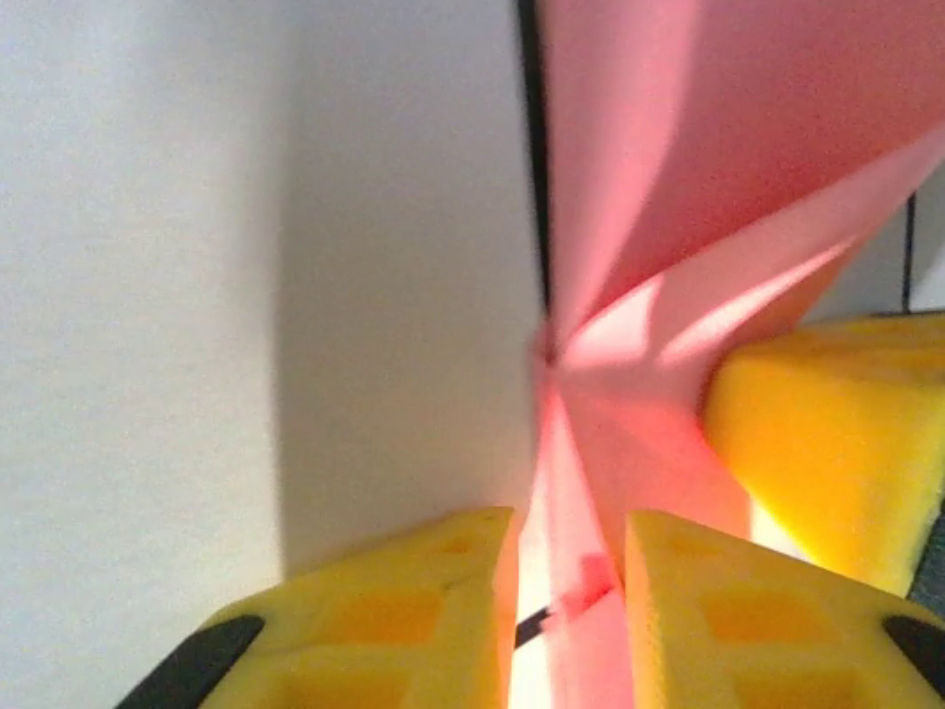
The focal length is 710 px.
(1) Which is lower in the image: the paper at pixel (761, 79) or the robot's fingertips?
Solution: the robot's fingertips
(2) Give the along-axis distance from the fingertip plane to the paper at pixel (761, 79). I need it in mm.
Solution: 44
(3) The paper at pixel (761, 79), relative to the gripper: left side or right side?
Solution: right
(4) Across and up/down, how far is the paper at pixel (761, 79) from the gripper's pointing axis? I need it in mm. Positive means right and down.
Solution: 30, -53
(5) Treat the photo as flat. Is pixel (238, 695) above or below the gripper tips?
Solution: below
